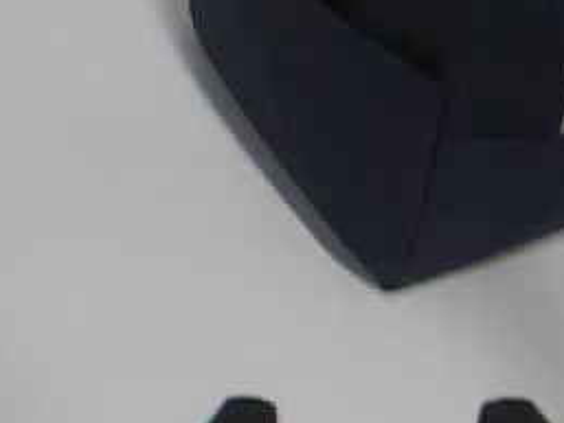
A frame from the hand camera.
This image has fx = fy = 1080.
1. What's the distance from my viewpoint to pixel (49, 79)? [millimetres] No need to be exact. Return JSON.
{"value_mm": 578}
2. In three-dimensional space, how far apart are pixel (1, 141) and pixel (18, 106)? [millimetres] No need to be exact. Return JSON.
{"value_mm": 27}
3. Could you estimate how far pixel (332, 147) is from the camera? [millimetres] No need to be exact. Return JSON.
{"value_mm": 477}
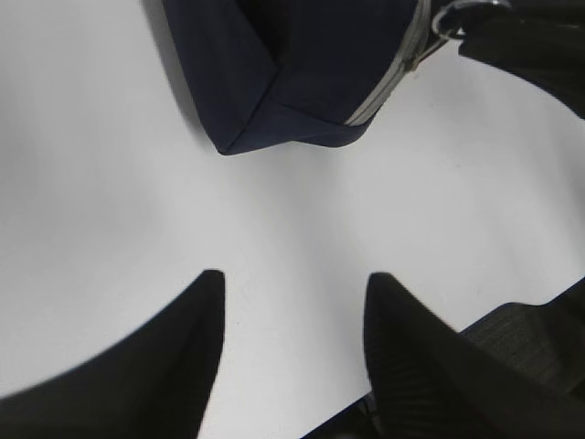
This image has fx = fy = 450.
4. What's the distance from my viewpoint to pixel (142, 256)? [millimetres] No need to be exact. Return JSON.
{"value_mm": 332}
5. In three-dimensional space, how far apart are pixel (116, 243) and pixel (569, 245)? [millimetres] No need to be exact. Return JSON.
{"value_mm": 458}
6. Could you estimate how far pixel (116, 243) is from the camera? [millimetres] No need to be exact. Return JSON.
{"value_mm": 327}
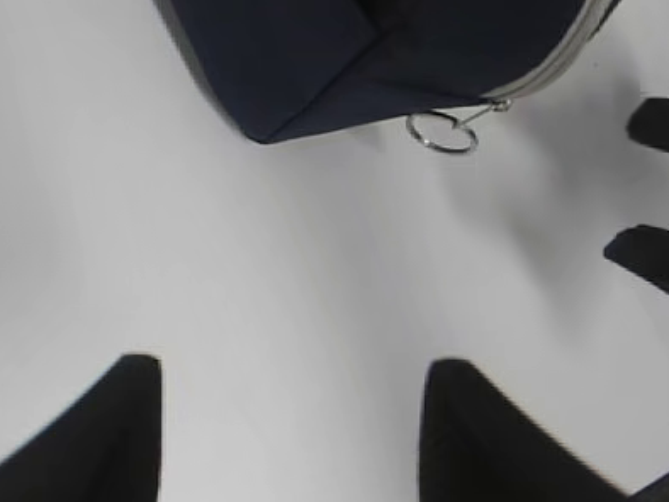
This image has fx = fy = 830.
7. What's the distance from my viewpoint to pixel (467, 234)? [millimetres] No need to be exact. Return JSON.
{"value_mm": 415}
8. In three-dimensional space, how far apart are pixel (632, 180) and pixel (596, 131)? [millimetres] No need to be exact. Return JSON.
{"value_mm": 33}
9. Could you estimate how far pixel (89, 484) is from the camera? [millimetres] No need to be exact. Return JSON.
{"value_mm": 84}
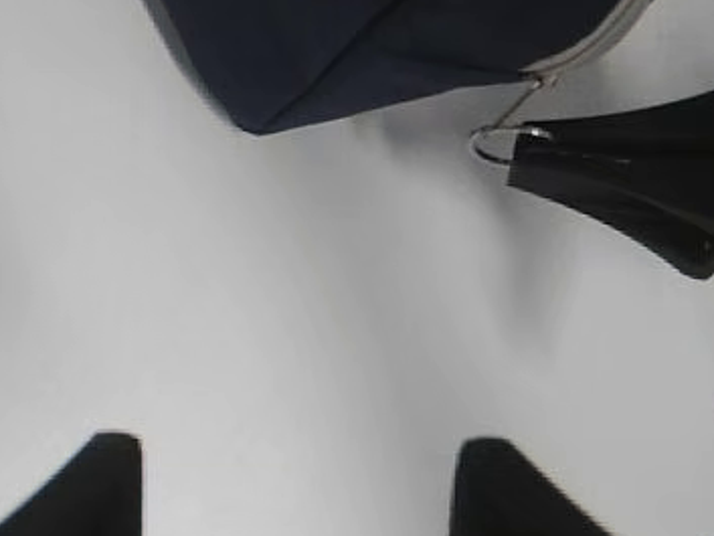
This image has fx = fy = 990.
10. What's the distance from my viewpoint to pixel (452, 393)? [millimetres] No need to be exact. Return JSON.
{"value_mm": 392}
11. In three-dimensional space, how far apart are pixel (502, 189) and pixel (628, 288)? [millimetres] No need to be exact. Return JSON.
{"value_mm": 71}
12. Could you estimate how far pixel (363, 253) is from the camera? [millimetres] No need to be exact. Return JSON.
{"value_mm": 386}
